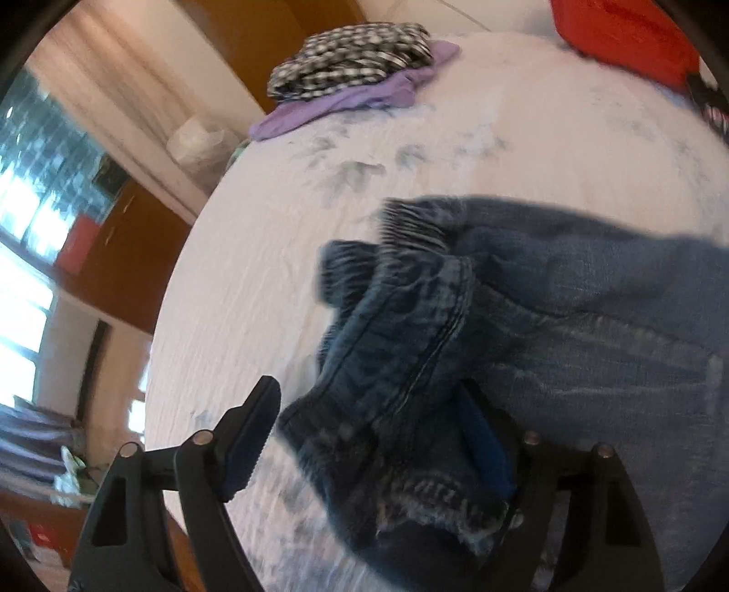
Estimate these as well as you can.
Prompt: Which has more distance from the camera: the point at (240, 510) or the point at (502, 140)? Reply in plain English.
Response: The more distant is the point at (502, 140).

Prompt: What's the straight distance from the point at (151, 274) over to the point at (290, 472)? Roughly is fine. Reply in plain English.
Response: Straight line: 1349 mm.

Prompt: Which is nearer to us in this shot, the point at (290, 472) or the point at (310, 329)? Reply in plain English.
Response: Closer: the point at (290, 472)

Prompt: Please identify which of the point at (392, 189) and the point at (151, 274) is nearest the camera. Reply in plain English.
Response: Closer: the point at (392, 189)

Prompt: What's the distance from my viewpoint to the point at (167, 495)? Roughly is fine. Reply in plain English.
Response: Around 175 mm.

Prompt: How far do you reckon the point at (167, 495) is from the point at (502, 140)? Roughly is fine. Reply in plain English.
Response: Straight line: 442 mm.

